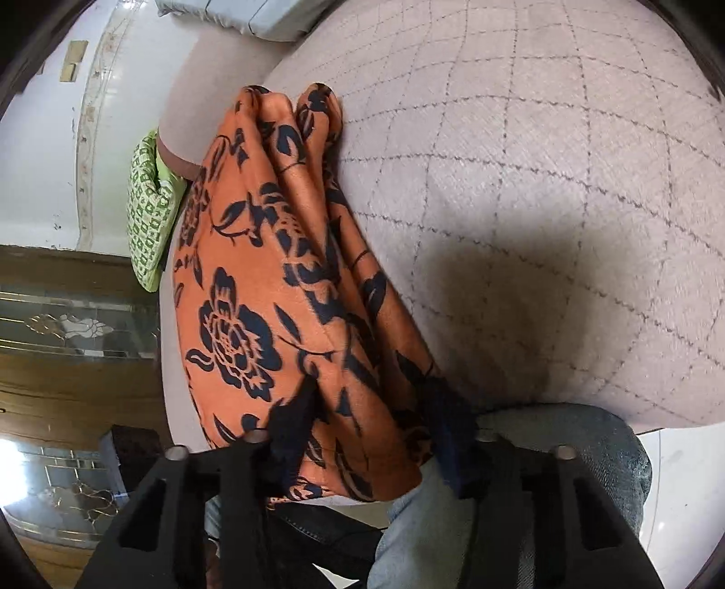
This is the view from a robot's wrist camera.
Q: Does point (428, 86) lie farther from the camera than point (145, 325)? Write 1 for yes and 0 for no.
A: 0
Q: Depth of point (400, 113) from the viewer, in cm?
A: 14.6 cm
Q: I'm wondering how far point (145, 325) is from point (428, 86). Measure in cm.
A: 161.2 cm
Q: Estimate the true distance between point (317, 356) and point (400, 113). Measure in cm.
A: 15.3 cm
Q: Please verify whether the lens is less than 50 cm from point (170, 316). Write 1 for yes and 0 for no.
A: 0
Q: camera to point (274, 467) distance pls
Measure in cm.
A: 7.2 cm
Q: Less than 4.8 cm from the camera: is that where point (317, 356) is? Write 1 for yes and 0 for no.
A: 0
